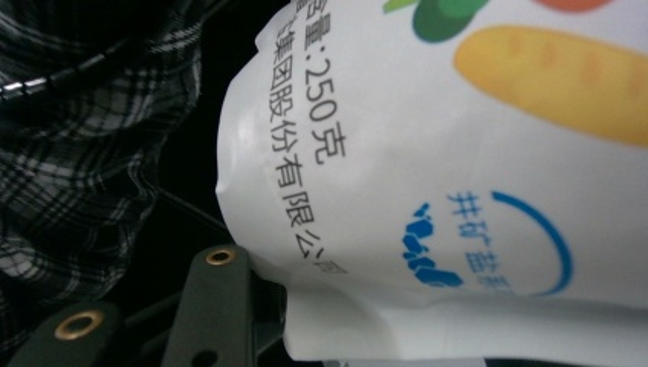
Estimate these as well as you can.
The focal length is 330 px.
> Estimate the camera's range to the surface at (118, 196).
Close to 13.7 centimeters.
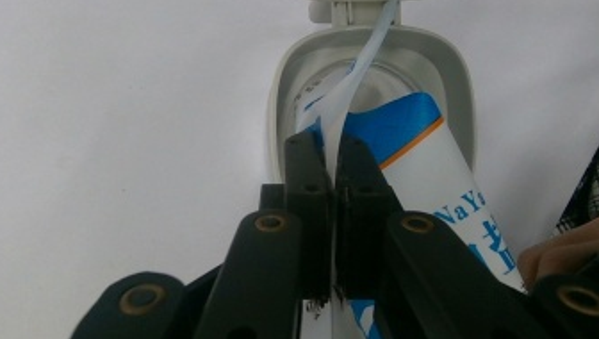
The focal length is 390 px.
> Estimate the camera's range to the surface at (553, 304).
Close to 5.9 centimeters.
